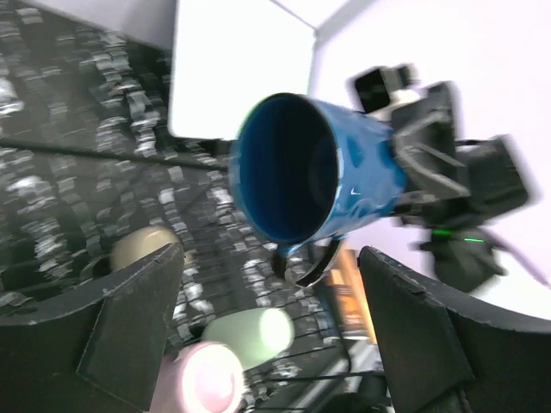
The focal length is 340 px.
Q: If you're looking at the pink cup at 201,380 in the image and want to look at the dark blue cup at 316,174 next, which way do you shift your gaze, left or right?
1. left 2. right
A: 2.
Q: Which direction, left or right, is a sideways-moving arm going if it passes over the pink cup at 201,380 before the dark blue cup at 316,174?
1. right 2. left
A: 1.
